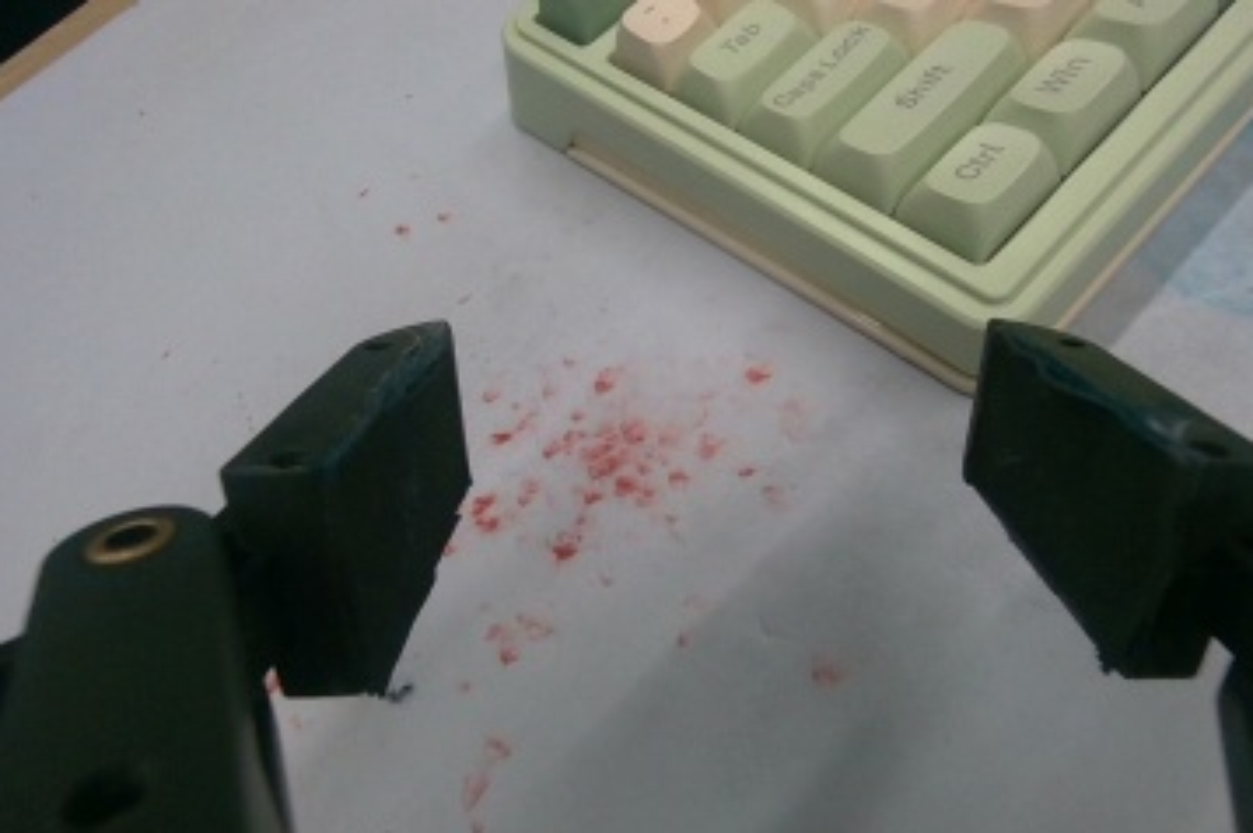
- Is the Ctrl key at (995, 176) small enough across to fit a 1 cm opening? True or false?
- false
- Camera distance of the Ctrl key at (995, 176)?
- ~12.3 cm
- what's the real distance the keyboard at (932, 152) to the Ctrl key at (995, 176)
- ~1.4 cm
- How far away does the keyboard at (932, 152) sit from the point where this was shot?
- ~13.2 cm
